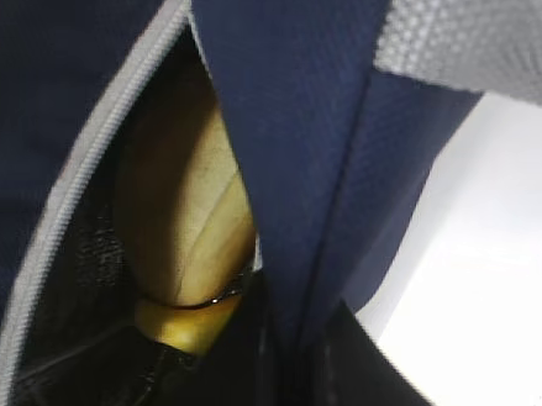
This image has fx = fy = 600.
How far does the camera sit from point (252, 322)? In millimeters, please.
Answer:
about 95 millimeters
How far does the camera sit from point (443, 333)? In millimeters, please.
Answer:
about 323 millimeters
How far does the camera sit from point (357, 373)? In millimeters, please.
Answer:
about 81 millimeters
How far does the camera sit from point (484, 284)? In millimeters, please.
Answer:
about 314 millimeters
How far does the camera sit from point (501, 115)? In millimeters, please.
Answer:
about 305 millimeters
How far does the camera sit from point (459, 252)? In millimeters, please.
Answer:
about 318 millimeters
